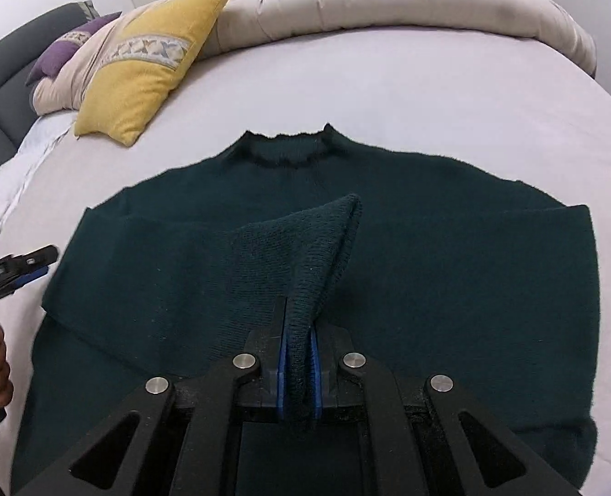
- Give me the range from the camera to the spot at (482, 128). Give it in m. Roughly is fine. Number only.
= 0.24
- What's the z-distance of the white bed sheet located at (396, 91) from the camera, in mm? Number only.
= 303
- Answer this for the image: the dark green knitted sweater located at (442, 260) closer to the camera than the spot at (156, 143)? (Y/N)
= Y
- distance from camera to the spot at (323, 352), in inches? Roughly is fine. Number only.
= 3
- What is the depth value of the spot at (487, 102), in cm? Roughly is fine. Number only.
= 26
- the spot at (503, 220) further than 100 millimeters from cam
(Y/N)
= Y
